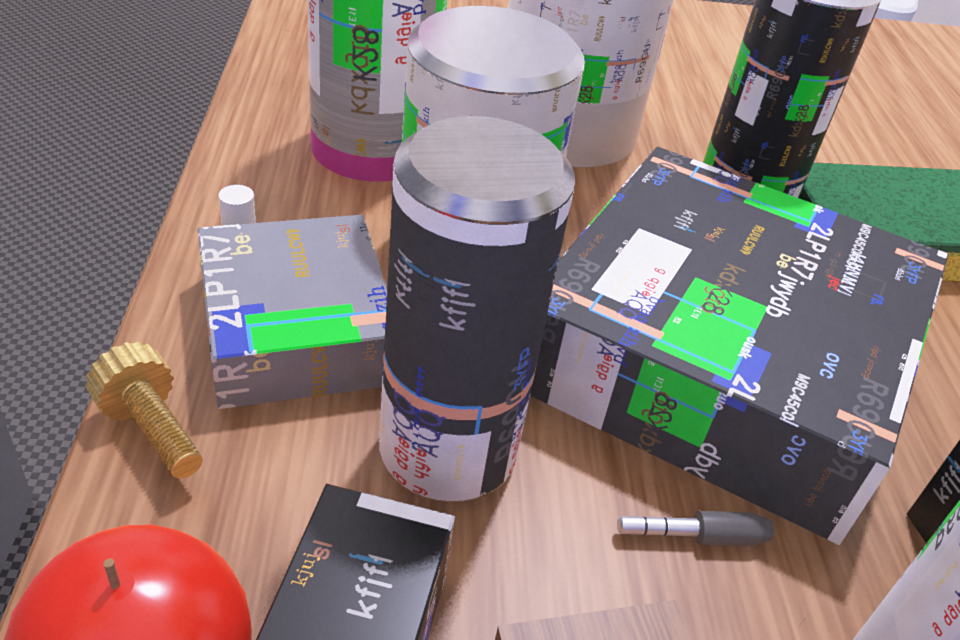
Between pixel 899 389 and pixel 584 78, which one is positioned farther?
pixel 584 78

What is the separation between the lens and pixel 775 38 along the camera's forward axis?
40.7cm

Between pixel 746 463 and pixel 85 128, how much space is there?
68.97 inches

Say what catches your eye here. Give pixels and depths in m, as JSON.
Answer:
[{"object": "bolt", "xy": [141, 396], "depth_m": 0.328}, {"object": "box", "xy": [293, 309], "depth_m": 0.357}]

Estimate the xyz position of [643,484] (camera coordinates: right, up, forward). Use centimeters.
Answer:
(6.3, -6.4, 34.8)

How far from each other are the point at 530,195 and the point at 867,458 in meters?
0.156

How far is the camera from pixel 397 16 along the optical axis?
421 millimetres

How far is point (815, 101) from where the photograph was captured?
419mm

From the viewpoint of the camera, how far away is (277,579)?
30.1 centimetres

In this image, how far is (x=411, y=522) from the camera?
279mm

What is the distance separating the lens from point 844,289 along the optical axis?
37.6 cm

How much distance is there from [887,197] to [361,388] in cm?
30.1

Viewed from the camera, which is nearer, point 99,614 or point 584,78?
point 99,614

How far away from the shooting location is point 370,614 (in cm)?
25.5

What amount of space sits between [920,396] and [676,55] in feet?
1.078

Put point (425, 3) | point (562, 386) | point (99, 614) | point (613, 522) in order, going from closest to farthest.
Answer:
1. point (99, 614)
2. point (613, 522)
3. point (562, 386)
4. point (425, 3)

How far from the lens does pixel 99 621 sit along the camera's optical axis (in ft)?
0.732

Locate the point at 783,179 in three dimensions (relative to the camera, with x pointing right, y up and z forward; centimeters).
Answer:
(15.1, 7.0, 44.7)
